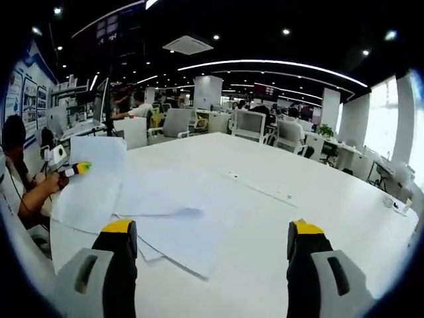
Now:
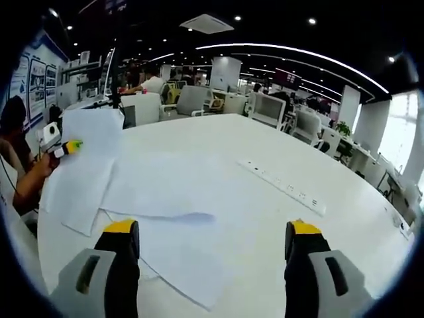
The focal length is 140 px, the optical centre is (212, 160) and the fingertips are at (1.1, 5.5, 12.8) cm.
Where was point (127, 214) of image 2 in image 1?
[134, 215]
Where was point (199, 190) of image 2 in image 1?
[191, 196]
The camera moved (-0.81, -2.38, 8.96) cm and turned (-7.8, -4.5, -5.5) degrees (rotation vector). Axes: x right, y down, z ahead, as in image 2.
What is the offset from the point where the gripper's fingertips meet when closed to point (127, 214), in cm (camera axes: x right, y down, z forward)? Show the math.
Match in image 1: (134, 215)
Lens distortion: large, but it mostly cancels out here
Corrected for the turn = (134, 215) rotated by (7.8, 4.5, 5.5) degrees = (147, 186)
Disparity in y = 186 − 214 = -28 px
Pixels from centre = 186 − 160 = 26 px
Depth = (focal length × move down − pixels from centre × move ahead) ÷ disparity = (140 × (-2.38) − 26 × 8.96) ÷ (-28) = (-333.2 − 232.96) ÷ (-28) = -566.16 ÷ (-28) = 20.2 cm
Right of the camera ≈ -15.1 cm
Down from the camera ≈ 9.5 cm
Offset = (right, down, depth) − fingertips = (-15.1, 9.5, 20.2) − (1.1, 5.5, 12.8) = (-16.2, 4.0, 7.4) cm
Between the fingers? no
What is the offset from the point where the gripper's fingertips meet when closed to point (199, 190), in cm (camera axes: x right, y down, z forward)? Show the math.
Match in image 1: (191, 196)
Lens distortion: too large to triangulate
Depth ≈ 29.0 cm
Right of the camera = (x − centre x) × depth ÷ focal length = (199 − 212) × 29.0 ÷ 140 = -2.7 cm
Down from the camera = (y − centre y) × depth ÷ focal length = (190 − 160) × 29.0 ÷ 140 = 6.2 cm
Offset = (right, down, depth) − fingertips = (-2.7, 6.2, 29.0) − (1.1, 5.5, 12.8) = (-3.8, 0.7, 16.2) cm
Between the fingers? no
